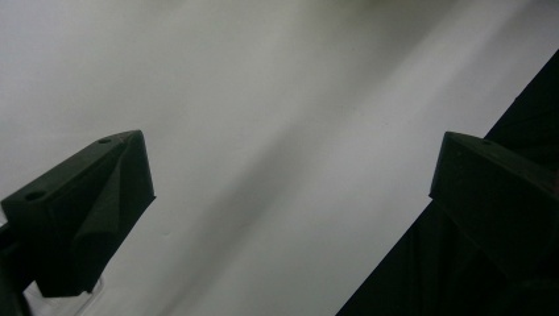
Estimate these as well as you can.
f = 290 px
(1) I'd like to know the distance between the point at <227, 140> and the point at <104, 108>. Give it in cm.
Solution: ~6.6cm
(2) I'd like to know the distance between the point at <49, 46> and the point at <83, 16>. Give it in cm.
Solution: ~2.3cm
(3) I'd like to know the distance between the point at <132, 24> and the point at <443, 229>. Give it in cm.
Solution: ~27.6cm
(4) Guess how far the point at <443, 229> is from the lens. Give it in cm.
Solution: 24.7cm, roughly.
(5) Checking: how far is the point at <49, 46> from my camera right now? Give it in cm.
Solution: It's about 14.5cm away.
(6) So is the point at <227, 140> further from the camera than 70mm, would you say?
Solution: yes
